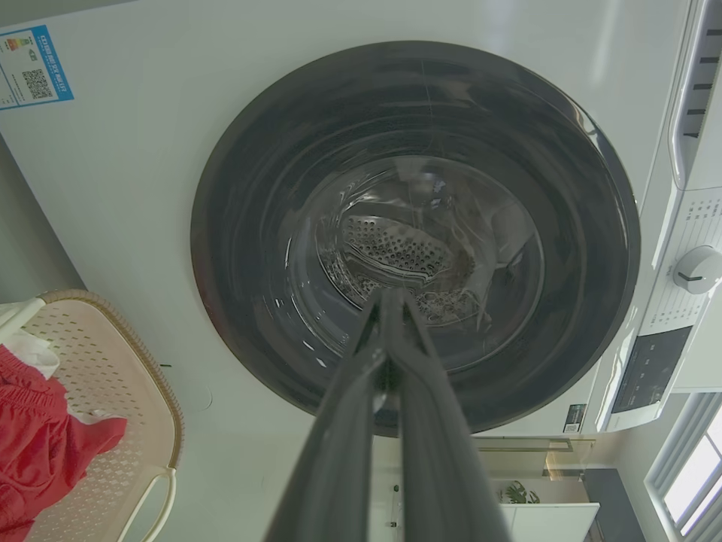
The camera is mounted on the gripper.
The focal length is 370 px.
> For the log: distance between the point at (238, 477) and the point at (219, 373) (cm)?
58.4
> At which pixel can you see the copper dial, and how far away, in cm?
not found
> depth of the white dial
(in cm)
39.7
